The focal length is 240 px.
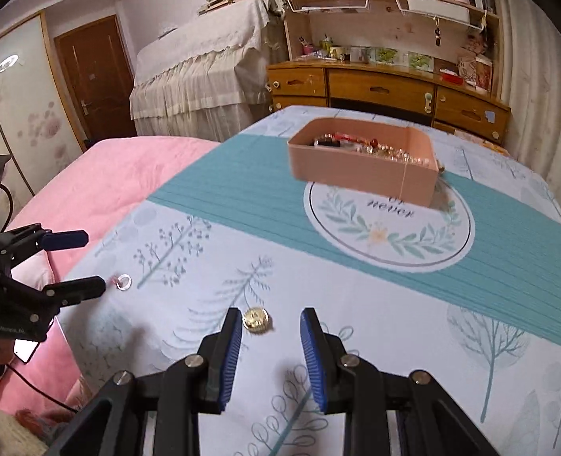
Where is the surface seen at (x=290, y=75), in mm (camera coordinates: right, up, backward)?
(55, 772, -1052)

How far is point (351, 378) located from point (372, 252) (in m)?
0.15

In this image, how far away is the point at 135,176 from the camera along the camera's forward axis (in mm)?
709

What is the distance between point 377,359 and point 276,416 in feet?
0.25

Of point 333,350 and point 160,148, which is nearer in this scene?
point 333,350

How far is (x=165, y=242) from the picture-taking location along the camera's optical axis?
0.812 ft

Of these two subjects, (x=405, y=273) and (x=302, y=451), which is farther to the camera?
(x=405, y=273)

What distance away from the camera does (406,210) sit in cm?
23.7

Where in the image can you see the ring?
(124,282)

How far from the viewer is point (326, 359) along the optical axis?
77mm

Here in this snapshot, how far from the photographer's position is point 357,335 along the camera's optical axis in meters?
0.15

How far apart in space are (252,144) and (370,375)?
40.1 cm

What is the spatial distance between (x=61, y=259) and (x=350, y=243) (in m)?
0.71

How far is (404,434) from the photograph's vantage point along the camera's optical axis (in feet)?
0.15

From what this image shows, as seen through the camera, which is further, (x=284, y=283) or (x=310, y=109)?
(x=310, y=109)

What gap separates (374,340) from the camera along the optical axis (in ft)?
0.47

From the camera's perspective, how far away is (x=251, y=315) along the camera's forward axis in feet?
0.55

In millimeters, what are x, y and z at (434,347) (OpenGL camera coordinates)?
(110, -80, -130)
